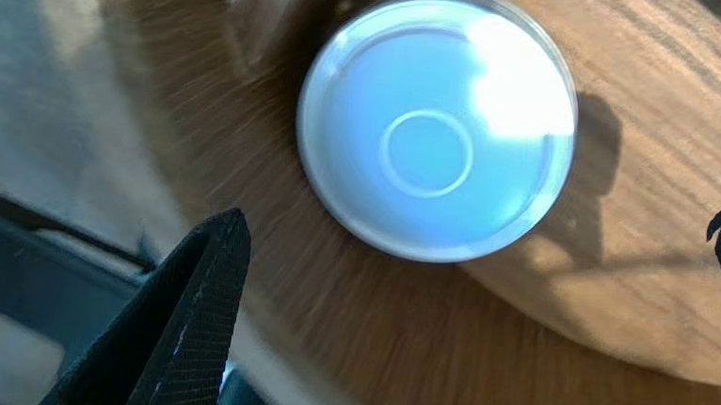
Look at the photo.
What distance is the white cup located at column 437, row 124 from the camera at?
It's 164 mm away.
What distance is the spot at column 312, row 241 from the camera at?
It's 177 mm away.
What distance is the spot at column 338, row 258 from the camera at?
It's 185 mm away.
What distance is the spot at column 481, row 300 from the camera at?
It's 237 mm away.
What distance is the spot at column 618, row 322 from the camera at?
It's 241 mm away.
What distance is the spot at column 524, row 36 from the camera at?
It's 153 mm away.
